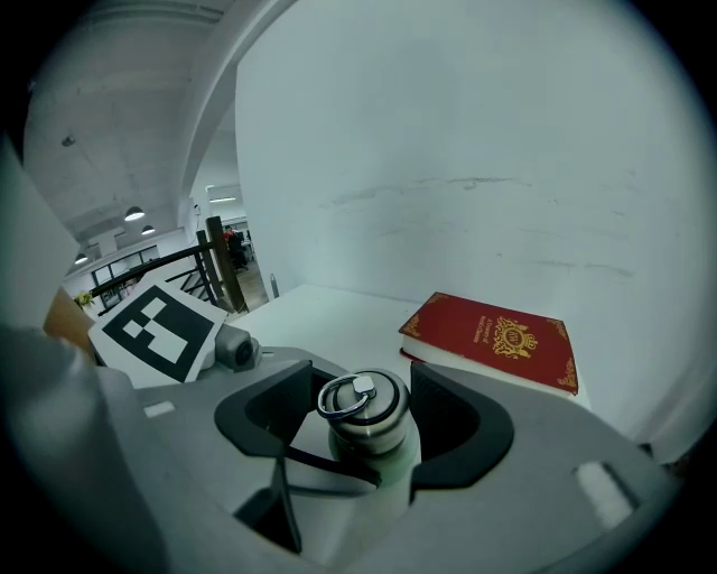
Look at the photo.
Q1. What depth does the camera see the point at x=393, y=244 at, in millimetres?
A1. approximately 405mm

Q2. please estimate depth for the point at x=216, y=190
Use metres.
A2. approximately 3.168m

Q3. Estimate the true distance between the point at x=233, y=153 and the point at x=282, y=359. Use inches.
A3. approximately 200.6in

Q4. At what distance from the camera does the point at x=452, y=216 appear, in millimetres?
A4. approximately 310mm

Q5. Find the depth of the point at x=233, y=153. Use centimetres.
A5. approximately 286.8cm

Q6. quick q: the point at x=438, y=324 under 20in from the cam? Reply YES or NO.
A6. YES

